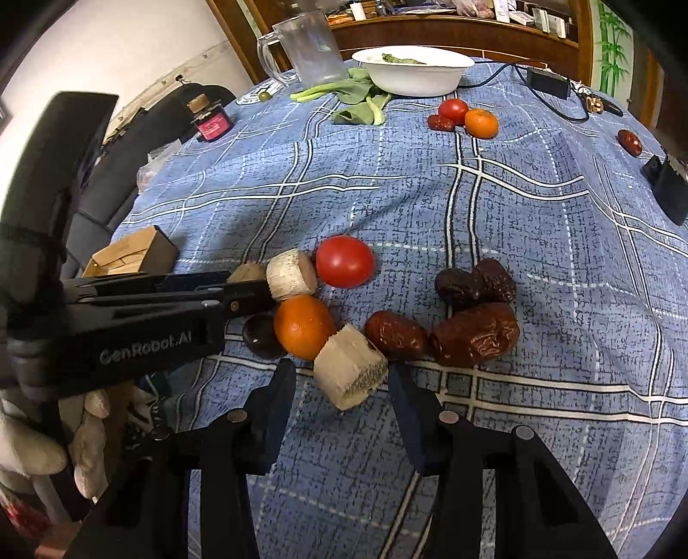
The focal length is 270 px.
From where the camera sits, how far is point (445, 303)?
0.436ft

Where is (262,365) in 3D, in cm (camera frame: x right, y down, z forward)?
(-4.5, 4.0, 14.6)

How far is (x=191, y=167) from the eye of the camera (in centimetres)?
33.4

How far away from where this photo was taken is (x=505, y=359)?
0.361 feet

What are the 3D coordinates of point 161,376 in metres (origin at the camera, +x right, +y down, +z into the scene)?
(-0.137, 0.062, 0.163)

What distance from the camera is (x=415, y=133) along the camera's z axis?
0.657 ft

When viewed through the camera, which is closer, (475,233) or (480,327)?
(480,327)

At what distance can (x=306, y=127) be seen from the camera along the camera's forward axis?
26.0 centimetres

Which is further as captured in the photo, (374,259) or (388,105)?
(388,105)

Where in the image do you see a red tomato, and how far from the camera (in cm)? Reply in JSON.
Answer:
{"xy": [344, 260], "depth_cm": 13.9}

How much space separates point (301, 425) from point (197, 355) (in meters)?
0.072

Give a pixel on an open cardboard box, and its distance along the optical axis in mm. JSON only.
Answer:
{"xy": [129, 253], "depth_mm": 240}

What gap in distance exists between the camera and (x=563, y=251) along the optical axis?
0.391ft

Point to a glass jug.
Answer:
[309,47]

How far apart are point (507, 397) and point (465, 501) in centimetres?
8.0

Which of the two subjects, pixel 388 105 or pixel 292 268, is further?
pixel 388 105

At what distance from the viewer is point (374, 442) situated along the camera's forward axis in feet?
0.368

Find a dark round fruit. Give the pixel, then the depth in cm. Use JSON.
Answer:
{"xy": [260, 335], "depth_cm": 13.5}

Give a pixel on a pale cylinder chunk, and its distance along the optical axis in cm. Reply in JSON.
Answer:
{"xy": [348, 372], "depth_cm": 10.4}

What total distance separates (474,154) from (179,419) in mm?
308

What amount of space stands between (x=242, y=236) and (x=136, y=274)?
3.77 inches

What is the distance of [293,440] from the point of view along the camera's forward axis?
122 mm
